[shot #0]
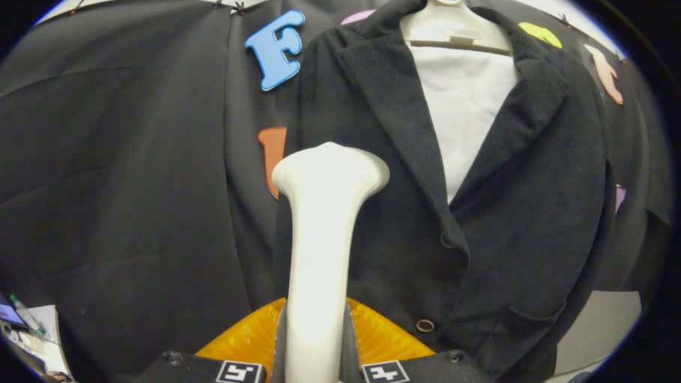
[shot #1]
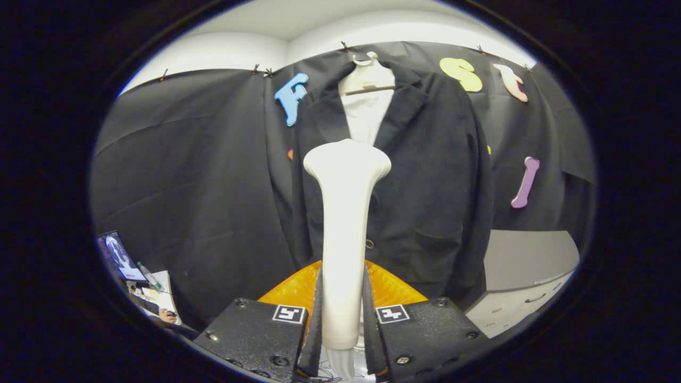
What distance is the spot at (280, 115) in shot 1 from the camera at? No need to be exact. 896 mm
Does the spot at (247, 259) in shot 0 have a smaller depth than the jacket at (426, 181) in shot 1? no
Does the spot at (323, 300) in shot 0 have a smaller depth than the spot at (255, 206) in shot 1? yes
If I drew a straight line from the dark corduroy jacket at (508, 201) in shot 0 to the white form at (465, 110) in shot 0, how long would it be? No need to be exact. 106 mm
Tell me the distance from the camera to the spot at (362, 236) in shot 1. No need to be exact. 128 mm
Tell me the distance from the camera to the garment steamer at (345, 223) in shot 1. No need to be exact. 128 mm
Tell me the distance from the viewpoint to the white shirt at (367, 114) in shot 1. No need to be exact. 300 mm
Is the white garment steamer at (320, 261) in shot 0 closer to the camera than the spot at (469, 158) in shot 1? yes
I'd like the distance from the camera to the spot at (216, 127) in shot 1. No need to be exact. 626 mm
